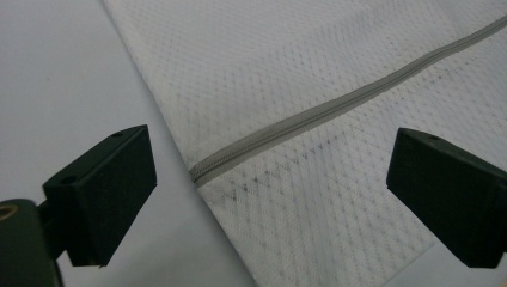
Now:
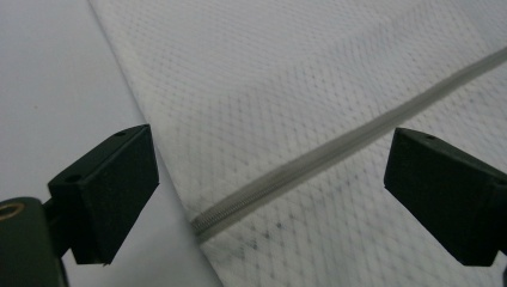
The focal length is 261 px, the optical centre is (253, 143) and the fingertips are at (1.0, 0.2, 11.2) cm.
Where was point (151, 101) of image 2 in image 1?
[154, 73]
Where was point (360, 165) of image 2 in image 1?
[339, 127]
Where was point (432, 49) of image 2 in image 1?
[408, 34]
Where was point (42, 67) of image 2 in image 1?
[53, 45]
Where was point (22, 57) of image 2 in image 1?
[34, 37]
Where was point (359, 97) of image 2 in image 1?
[340, 73]
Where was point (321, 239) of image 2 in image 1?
[302, 184]
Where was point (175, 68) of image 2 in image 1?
[176, 47]
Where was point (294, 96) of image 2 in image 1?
[283, 71]
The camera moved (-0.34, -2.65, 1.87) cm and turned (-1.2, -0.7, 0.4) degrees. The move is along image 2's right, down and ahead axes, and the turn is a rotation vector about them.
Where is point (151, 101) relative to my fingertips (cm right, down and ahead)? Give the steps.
Match in image 1: (154, 73)
Lens distortion: small
Without the rotation = (154, 73) rotated by (1.2, 0.7, -0.4) degrees = (157, 68)
Shift in y = 68 − 101 = -33 px
Pixels from centre = 68 − 143 = -75 px
Depth = (focal length × move down − pixels from centre × move ahead) / shift = (261 × (-2.65) − (-75) × 1.87) / (-33) = (-691.65 − (-140.25)) / (-33) = -551.4 / (-33) = 16.7 cm
Right of the camera = (x − centre x) × depth / focal length = (151 − 253) × 16.7 / 261 = -6.5 cm
Down from the camera = (y − centre y) × depth / focal length = (101 − 143) × 16.7 / 261 = -2.7 cm
From the fingertips = (right, down, depth) − fingertips = (-6.5, -2.7, 16.7) − (1.0, 0.2, 11.2) = (-7.5, -2.9, 5.5) cm
Between the fingers? no
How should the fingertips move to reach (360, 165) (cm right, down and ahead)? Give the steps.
Match in image 1: (339, 127)
Lens distortion: small
Without the rotation = (339, 127) rotated by (1.2, 0.7, -0.4) degrees = (343, 121)
Shift in y = 121 − 165 = -44 px
Pixels from centre = 121 − 143 = -22 px
Depth = (focal length × move down − pixels from centre × move ahead) / shift = (261 × (-2.65) − (-22) × 1.87) / (-44) = (-691.65 − (-41.14)) / (-44) = -650.51 / (-44) = 14.8 cm
Right of the camera = (x − centre x) × depth / focal length = (360 − 253) × 14.8 / 261 = 6.1 cm
Down from the camera = (y − centre y) × depth / focal length = (165 − 143) × 14.8 / 261 = 1.2 cm
From the fingertips = (right, down, depth) − fingertips = (6.1, 1.2, 14.8) − (1.0, 0.2, 11.2) = (5.1, 1.0, 3.6) cm
Between the fingers? no
